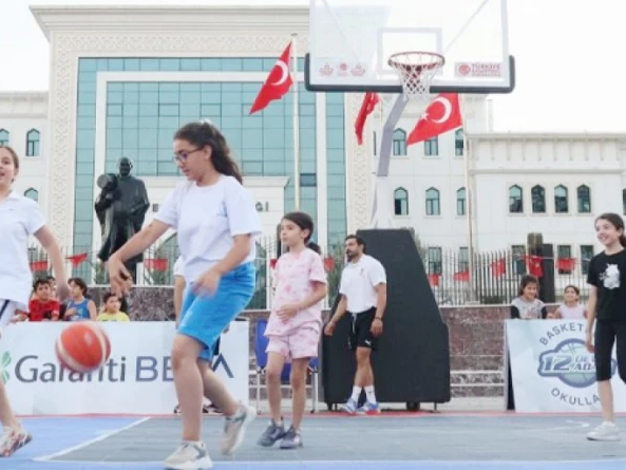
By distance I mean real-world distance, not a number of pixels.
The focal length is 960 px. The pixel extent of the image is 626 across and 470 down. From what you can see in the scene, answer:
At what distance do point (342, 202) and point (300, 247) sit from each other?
158 ft

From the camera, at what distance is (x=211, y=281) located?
4.88m

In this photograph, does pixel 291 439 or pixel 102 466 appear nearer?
pixel 102 466

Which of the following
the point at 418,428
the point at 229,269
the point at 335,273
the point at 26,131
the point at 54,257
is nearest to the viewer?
the point at 229,269

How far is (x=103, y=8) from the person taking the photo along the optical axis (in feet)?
183

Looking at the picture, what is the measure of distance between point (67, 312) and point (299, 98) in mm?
43400

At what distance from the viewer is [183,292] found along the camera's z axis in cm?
598

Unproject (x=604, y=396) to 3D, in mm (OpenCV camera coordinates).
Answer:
(2264, 1254, 7409)

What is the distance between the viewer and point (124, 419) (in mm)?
10505

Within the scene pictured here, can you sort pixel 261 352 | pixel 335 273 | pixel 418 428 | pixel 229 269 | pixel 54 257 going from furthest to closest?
pixel 335 273
pixel 261 352
pixel 418 428
pixel 54 257
pixel 229 269

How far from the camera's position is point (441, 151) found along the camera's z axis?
62.7 m

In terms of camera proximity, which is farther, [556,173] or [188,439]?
[556,173]

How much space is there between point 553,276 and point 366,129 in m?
33.1

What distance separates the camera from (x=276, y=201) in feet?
180

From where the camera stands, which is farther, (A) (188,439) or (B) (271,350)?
(B) (271,350)

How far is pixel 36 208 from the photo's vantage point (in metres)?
6.04

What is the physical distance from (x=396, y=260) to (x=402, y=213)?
50482mm

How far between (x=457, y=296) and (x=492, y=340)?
278 inches

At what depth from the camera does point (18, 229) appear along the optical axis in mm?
5957

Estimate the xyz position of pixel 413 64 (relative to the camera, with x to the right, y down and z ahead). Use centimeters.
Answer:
(169, -286, 1600)

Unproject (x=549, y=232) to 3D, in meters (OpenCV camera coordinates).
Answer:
(15.55, -0.14, 62.48)

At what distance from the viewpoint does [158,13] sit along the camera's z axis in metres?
56.2

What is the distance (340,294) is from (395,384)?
1342 millimetres
